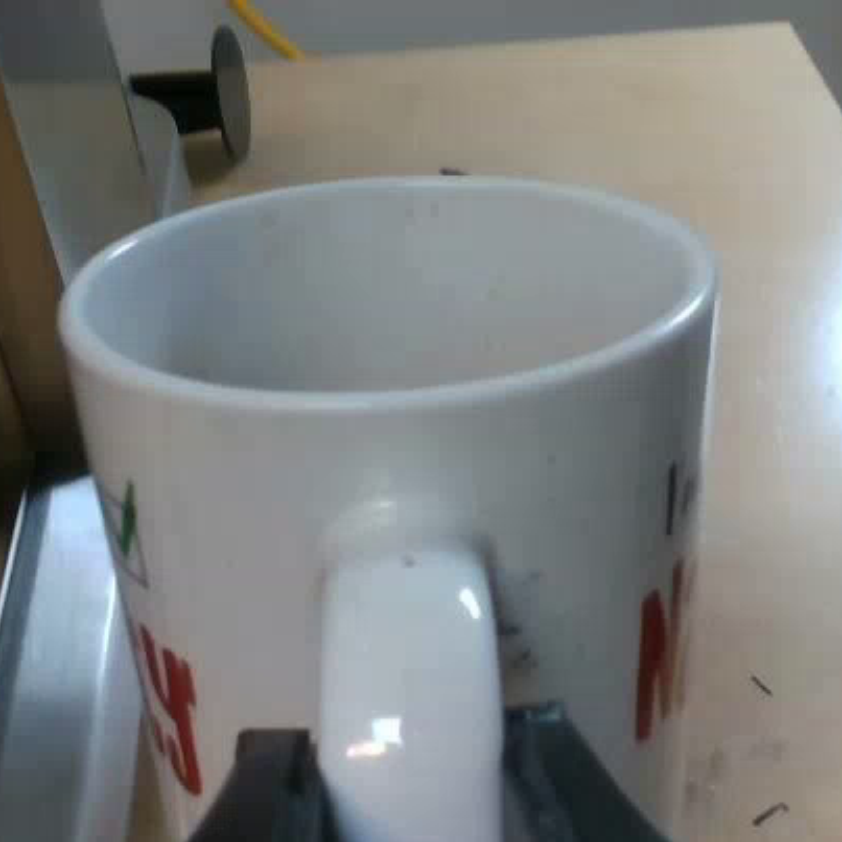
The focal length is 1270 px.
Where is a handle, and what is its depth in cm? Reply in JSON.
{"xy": [410, 684], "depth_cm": 10.7}
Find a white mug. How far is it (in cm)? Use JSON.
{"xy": [393, 412], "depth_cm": 12.5}
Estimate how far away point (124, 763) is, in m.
0.283
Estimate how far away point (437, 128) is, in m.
0.529
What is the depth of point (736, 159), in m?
0.501
